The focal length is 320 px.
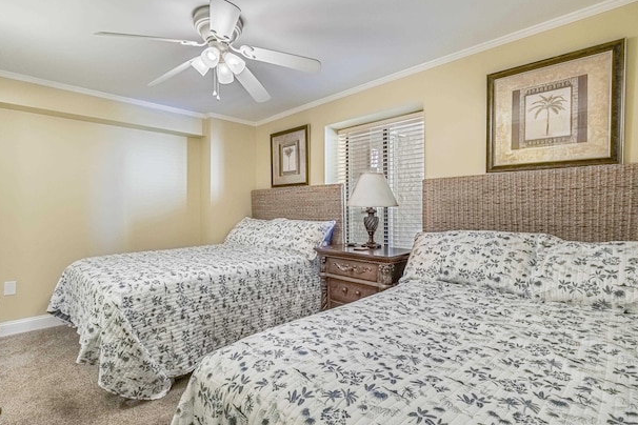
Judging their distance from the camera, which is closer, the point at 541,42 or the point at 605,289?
the point at 605,289

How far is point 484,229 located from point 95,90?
12.1 ft

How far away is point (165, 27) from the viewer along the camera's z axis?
201 centimetres

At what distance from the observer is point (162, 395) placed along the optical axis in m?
1.90

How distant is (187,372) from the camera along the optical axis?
2084 mm

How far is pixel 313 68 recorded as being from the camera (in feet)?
6.45

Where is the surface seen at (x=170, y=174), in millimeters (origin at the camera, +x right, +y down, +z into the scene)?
(-1784, -460, 3827)

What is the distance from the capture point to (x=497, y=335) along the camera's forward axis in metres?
1.15

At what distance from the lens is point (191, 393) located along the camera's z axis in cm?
101

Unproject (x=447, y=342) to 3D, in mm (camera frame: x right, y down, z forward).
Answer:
(437, 441, 1093)

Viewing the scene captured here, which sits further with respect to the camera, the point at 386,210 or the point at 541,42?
the point at 386,210

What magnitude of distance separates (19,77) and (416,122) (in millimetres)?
3451

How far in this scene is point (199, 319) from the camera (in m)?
2.11

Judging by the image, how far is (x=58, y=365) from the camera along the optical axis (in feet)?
7.49

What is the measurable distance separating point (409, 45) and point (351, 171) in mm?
1393

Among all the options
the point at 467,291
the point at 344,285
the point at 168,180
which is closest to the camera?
the point at 467,291

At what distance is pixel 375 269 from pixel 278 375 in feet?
5.22

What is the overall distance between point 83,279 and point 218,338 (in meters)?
1.00

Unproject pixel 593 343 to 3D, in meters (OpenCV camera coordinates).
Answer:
(0.91, 0.43, 1.07)

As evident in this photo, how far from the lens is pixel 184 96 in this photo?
3237mm

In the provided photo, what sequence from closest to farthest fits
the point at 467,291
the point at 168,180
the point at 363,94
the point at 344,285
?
the point at 467,291, the point at 344,285, the point at 363,94, the point at 168,180

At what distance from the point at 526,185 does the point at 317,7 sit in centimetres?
169
